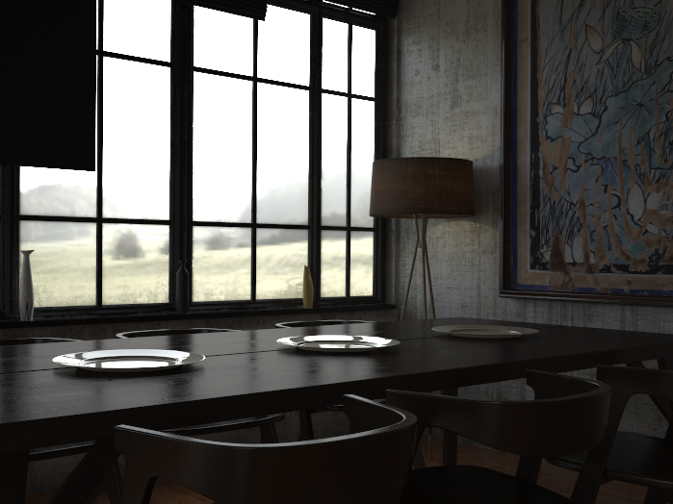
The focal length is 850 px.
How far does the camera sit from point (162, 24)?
5533 millimetres

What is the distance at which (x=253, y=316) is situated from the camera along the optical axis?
5912 millimetres

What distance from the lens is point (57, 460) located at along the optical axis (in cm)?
495

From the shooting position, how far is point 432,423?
2496mm

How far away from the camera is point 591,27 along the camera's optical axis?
5539 millimetres

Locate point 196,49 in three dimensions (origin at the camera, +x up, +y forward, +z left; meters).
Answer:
(1.36, 5.71, 0.94)

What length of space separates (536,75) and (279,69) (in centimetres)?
180

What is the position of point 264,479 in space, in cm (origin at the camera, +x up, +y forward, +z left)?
(-48, 180, 15)

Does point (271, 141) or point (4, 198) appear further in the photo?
point (271, 141)

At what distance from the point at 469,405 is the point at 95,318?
3.19 m

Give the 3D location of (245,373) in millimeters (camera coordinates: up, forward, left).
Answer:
(-402, 2799, 302)

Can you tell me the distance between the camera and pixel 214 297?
19.1 feet

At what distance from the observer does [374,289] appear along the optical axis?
683cm

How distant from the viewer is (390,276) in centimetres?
688

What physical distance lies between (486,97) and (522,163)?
621 millimetres

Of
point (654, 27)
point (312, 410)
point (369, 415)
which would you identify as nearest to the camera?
point (369, 415)

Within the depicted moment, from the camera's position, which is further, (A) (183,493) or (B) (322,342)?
(A) (183,493)

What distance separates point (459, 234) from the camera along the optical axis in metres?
6.40

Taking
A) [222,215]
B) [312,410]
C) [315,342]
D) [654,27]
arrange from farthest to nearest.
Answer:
[222,215] > [654,27] > [312,410] > [315,342]

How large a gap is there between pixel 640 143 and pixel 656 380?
2518mm

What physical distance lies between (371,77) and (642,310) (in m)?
2.80

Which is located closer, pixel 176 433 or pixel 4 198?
pixel 176 433

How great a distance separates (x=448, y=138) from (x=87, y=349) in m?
3.80
